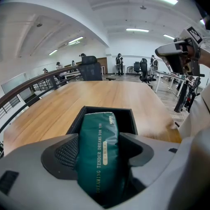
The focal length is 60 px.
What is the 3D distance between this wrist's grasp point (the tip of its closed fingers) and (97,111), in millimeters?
60

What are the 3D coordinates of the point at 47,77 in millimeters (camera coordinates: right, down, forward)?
(-782, -383, 605)

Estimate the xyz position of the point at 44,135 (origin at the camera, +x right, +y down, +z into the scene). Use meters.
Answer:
(-0.235, 0.124, 0.163)

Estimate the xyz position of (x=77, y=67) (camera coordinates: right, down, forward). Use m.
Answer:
(-0.561, -0.787, 1.087)

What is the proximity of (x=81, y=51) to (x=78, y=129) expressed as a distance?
5.964m

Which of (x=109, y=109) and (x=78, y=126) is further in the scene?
(x=109, y=109)

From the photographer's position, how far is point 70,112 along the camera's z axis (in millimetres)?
276

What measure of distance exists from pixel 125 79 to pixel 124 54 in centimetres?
224.1

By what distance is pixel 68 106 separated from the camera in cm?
31.9

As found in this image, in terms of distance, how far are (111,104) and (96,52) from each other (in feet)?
18.096

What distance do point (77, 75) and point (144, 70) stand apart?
2.257 meters

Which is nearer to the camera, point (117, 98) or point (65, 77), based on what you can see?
point (117, 98)

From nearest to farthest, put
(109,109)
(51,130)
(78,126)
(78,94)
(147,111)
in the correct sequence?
(78,126) → (109,109) → (51,130) → (147,111) → (78,94)

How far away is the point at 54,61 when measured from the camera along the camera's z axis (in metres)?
3.954

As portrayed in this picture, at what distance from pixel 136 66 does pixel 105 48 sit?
2.582 metres

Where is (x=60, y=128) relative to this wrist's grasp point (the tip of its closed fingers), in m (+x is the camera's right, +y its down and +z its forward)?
(-0.167, 0.043, 0.088)

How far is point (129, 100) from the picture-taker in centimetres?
34.8

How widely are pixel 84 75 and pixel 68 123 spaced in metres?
1.158

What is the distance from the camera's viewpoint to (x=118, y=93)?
16.87 inches

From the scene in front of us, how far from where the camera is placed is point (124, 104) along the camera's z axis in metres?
0.317

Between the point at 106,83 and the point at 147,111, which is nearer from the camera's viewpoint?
the point at 147,111

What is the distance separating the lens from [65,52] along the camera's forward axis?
3.677m

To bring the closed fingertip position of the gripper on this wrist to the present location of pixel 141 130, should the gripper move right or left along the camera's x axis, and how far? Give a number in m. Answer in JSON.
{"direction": "right", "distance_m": 0.132}

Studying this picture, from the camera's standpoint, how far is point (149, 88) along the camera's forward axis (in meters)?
0.484

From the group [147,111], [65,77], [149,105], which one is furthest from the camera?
[65,77]

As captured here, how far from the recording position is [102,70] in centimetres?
453.3

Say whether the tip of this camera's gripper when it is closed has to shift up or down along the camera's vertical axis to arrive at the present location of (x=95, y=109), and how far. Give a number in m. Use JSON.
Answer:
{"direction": "up", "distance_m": 0.041}
